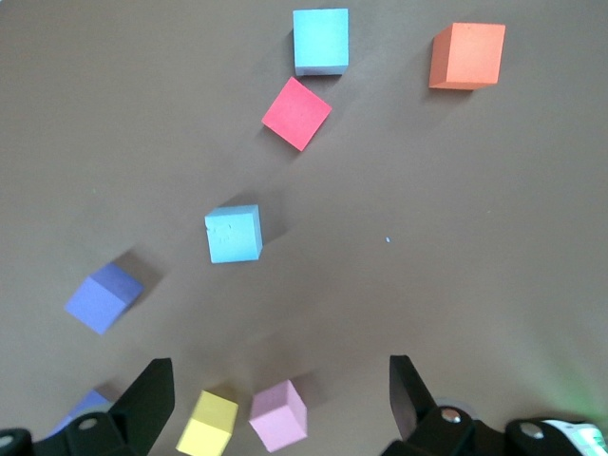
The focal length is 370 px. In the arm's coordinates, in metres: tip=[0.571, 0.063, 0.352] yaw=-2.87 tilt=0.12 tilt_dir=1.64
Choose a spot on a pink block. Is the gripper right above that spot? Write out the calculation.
Pink block: at (296, 114)
Where the gripper would land: (301, 213)
Error right in the picture ≈ -0.002 m
Error up in the picture ≈ 0.128 m
Picture right, in the arm's axes = (cos(yaw), sin(yaw)) = (cos(-2.87), sin(-2.87)) = (-0.963, -0.268)
Picture up, in the arm's axes = (-sin(yaw), cos(yaw)) = (0.268, -0.963)
Move = error right × picture right + error up × picture up = -0.002 × (-0.963, -0.268) + 0.128 × (0.268, -0.963) = (0.036, -0.123) m
Goal = tip + move = (0.571, 0.063) + (0.036, -0.123) = (0.607, -0.060) m
Length of the move = √(0.036² + (-0.123)²) = 0.128 m
Lined up (within 0.02 m)? 0.128 ≥ 0.02, so no
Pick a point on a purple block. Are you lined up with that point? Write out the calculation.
Purple block: at (277, 420)
Where the gripper would land: (301, 213)
Error right in the picture ≈ -0.036 m
Error up in the picture ≈ -0.291 m
Picture right, in the arm's axes = (cos(yaw), sin(yaw)) = (cos(-2.87), sin(-2.87)) = (-0.963, -0.268)
Picture up, in the arm's axes = (-sin(yaw), cos(yaw)) = (0.268, -0.963)
Move = error right × picture right + error up × picture up = -0.036 × (-0.963, -0.268) + (-0.291) × (0.268, -0.963) = (-0.043, 0.290) m
Goal = tip + move = (0.571, 0.063) + (-0.043, 0.290) = (0.528, 0.353) m
Length of the move = √((-0.043)² + 0.290²) = 0.293 m
Lined up (within 0.02 m)? 0.293 ≥ 0.02, so no
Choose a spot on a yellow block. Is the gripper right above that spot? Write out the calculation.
Yellow block: at (207, 432)
Where the gripper would land: (301, 213)
Error right in the picture ≈ -0.137 m
Error up in the picture ≈ -0.306 m
Picture right, in the arm's axes = (cos(yaw), sin(yaw)) = (cos(-2.87), sin(-2.87)) = (-0.963, -0.268)
Picture up, in the arm's axes = (-sin(yaw), cos(yaw)) = (0.268, -0.963)
Move = error right × picture right + error up × picture up = -0.137 × (-0.963, -0.268) + (-0.306) × (0.268, -0.963) = (0.050, 0.331) m
Goal = tip + move = (0.571, 0.063) + (0.050, 0.331) = (0.621, 0.394) m
Length of the move = √(0.050² + 0.331²) = 0.335 m
Lined up (within 0.02 m)? 0.335 ≥ 0.02, so no
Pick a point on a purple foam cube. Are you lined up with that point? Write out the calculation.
Purple foam cube: at (108, 292)
Where the gripper would land: (301, 213)
Error right in the picture ≈ -0.250 m
Error up in the picture ≈ -0.090 m
Picture right, in the arm's axes = (cos(yaw), sin(yaw)) = (cos(-2.87), sin(-2.87)) = (-0.963, -0.268)
Picture up, in the arm's axes = (-sin(yaw), cos(yaw)) = (0.268, -0.963)
Move = error right × picture right + error up × picture up = -0.250 × (-0.963, -0.268) + (-0.090) × (0.268, -0.963) = (0.217, 0.154) m
Goal = tip + move = (0.571, 0.063) + (0.217, 0.154) = (0.788, 0.217) m
Length of the move = √(0.217² + 0.154²) = 0.266 m
Lined up (within 0.02 m)? 0.266 ≥ 0.02, so no
